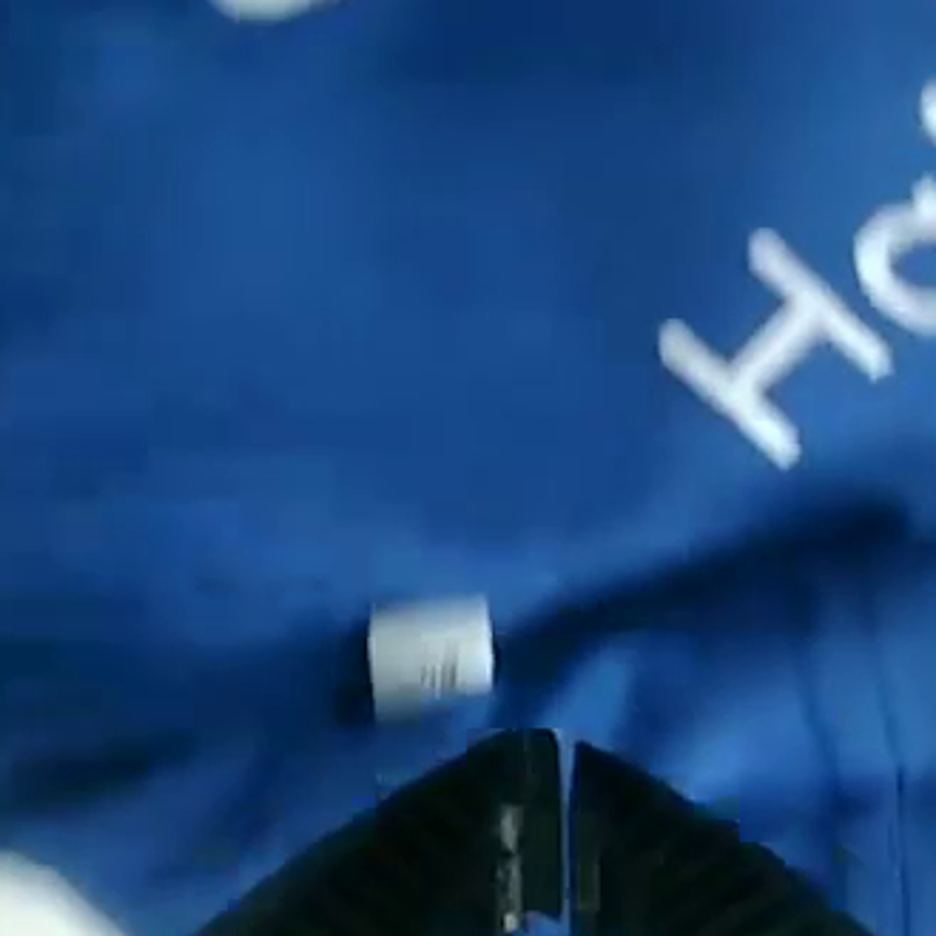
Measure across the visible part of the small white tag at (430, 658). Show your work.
Actual span ≈ 1.3 cm
Opposite edges: (422, 601), (437, 705)
Apparent span = √((437 - 422)² + (705 - 601)²) = 105 px
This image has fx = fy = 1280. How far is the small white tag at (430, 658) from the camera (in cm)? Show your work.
Depth = focal length · actual span / apparent span = 1280 · 1.3 / 105 = 15.8 cm
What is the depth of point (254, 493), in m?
0.142
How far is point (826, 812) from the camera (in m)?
0.156
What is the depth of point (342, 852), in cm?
11.2
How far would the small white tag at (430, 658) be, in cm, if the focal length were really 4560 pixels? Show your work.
Depth = focal length · actual span / apparent span = 4560 · 1.3 / 105 = 56.5 cm
